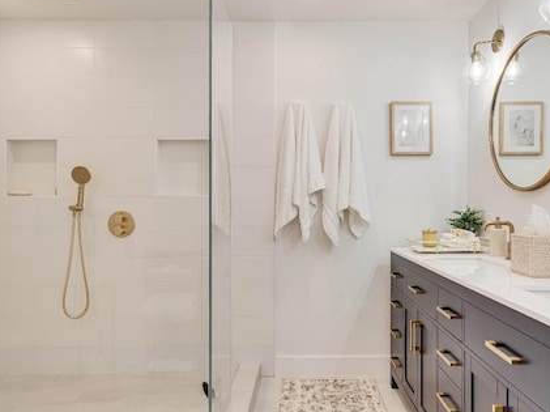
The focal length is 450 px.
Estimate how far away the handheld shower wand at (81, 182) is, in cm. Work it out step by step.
Endpoints: (81, 165), (80, 212)
Real size ≈ 19.0 cm
Size in pixels = √((81 − 80)² + (212 − 165)²) = 47 px
Depth = focal length × real size ÷ size in pixels = 450 × 19.0 ÷ 47 = 181.9 cm
